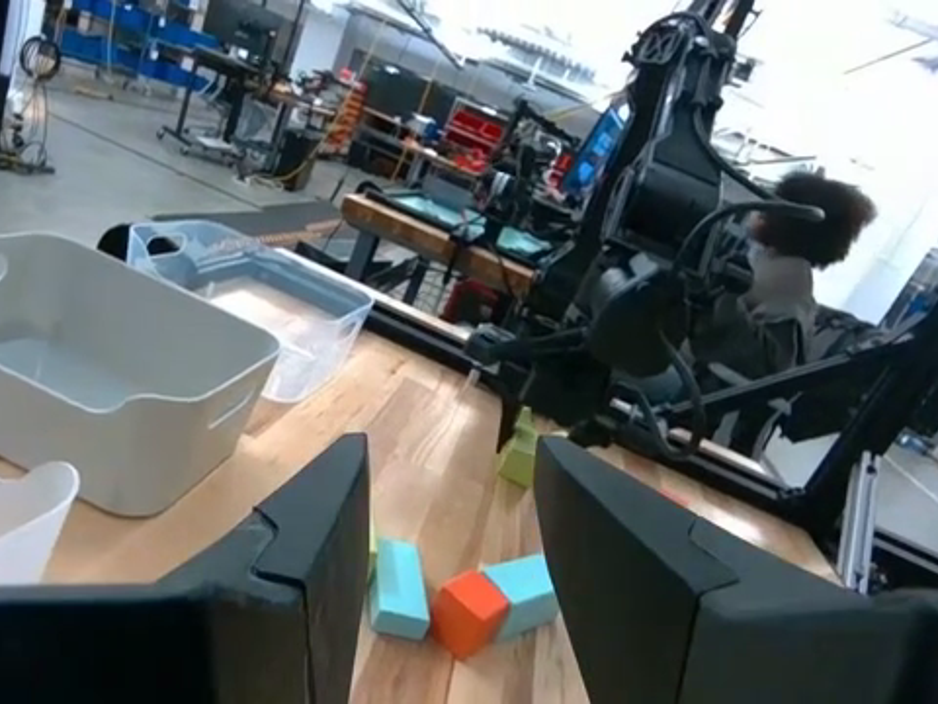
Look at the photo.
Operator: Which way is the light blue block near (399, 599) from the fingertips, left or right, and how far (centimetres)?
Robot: left: 1.7 centimetres
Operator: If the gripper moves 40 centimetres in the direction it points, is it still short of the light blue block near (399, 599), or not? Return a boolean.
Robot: false
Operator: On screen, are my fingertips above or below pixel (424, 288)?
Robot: below
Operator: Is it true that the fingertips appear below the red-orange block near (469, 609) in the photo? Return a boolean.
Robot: false
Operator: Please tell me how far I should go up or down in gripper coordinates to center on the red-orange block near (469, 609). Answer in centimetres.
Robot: down: 18.4 centimetres
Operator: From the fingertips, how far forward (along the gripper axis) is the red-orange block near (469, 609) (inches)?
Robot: 6.8 inches
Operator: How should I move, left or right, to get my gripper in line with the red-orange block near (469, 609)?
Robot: right
